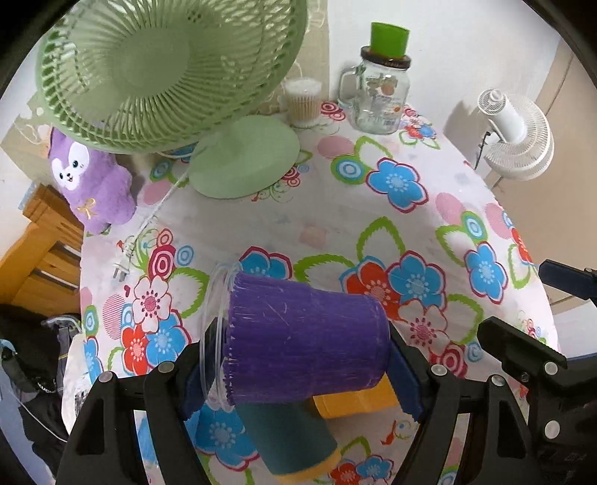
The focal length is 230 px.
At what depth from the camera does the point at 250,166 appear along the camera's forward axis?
0.29 meters

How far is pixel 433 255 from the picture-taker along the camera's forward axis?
24.2cm

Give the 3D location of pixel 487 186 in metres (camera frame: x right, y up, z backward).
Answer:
(0.315, 0.123, -0.277)

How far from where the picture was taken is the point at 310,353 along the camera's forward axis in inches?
3.31

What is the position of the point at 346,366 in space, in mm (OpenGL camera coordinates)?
(19, -45, -87)

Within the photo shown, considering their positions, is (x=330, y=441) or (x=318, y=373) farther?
(x=330, y=441)

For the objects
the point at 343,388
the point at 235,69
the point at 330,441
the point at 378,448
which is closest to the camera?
the point at 343,388

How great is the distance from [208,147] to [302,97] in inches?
6.32

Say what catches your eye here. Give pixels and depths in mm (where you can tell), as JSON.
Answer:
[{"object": "dark teal cup", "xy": [294, 436], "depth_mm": 142}, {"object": "purple plush toy", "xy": [93, 187]}, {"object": "purple cup", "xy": [302, 343], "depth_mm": 85}]

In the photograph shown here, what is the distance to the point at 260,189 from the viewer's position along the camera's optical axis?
290 mm

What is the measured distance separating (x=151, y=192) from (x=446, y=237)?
0.45 meters

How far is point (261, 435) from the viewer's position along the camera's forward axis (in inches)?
5.67

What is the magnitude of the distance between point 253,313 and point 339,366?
0.136 ft

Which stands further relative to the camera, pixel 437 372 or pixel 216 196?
pixel 216 196

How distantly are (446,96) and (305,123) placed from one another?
480 mm

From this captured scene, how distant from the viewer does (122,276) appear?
0.848 ft

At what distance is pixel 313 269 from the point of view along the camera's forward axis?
0.25 m

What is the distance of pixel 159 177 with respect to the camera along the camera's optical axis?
32.1 centimetres
